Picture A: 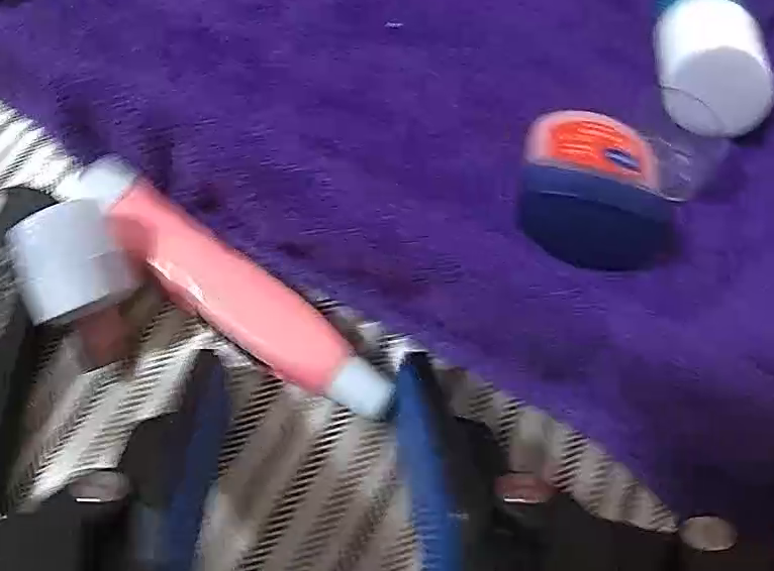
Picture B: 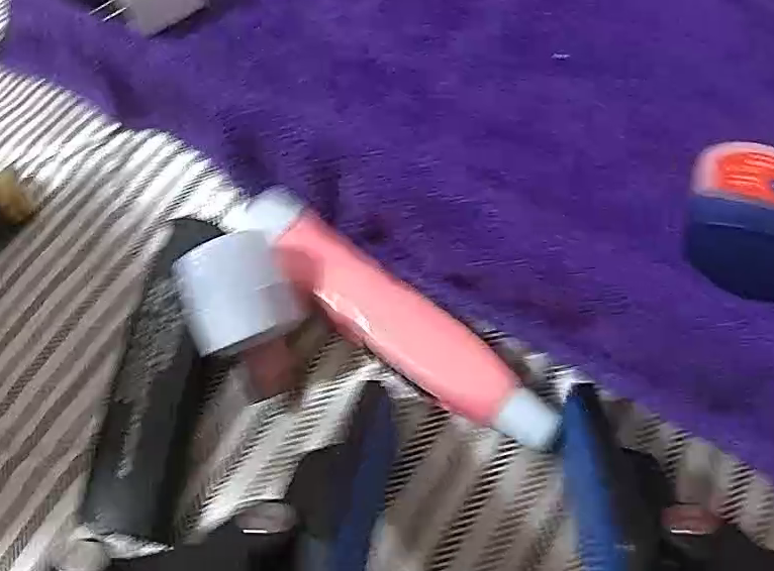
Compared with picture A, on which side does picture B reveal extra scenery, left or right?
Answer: Left.
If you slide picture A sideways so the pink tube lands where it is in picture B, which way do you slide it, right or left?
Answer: Right.
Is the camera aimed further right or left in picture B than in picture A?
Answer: Left.
